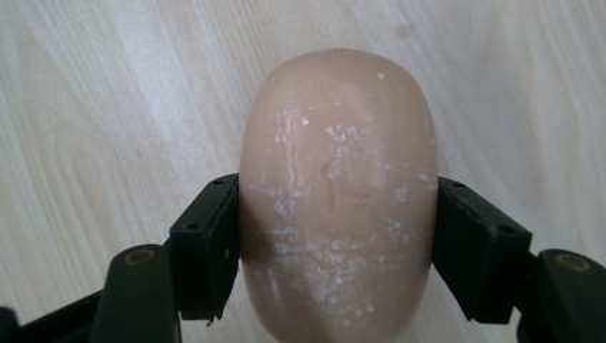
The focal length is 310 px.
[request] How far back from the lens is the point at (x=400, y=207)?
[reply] around 2.8 in
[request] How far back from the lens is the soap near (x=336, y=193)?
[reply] around 2.7 in
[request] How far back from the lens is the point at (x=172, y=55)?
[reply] around 5.0 in
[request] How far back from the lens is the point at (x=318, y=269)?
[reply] around 2.8 in
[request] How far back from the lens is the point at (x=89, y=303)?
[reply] around 2.4 in
